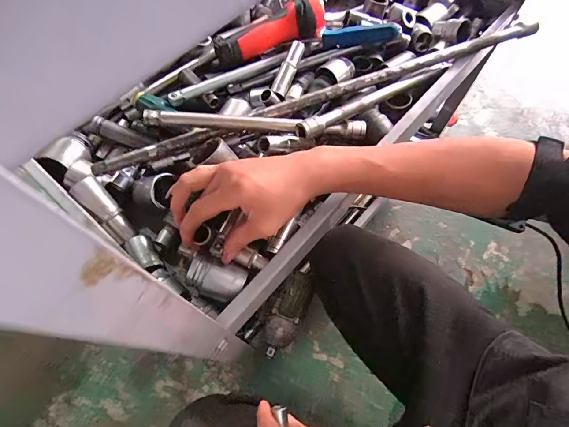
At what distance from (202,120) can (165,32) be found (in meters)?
0.341

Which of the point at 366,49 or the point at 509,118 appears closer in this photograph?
the point at 366,49

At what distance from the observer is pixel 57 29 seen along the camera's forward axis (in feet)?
2.077

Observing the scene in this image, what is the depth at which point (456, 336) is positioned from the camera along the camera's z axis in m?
0.464

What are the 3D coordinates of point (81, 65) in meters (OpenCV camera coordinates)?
(-0.399, -0.290, 0.687)

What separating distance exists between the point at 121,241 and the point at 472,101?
1124mm

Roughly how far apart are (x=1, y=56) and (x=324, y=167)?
704 mm

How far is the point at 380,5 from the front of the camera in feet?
1.725

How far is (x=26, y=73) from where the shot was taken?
2.233ft

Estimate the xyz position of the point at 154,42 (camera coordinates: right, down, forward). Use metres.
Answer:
(-0.239, -0.314, 0.644)

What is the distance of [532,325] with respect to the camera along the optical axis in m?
0.779

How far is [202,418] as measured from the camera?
43.2 centimetres

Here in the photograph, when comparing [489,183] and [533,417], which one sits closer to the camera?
[489,183]

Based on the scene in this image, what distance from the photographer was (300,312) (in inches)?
22.90

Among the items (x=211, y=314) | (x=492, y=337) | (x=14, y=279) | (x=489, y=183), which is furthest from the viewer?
(x=14, y=279)

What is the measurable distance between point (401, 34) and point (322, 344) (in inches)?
23.36

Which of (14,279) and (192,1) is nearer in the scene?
(192,1)

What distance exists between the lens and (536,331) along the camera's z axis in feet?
2.527

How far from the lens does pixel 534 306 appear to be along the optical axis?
0.803m

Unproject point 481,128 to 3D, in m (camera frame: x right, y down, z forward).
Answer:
(0.595, -0.257, 1.056)

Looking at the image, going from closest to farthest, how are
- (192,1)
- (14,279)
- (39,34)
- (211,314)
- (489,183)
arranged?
(489,183)
(211,314)
(192,1)
(39,34)
(14,279)

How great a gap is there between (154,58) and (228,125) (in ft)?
1.274
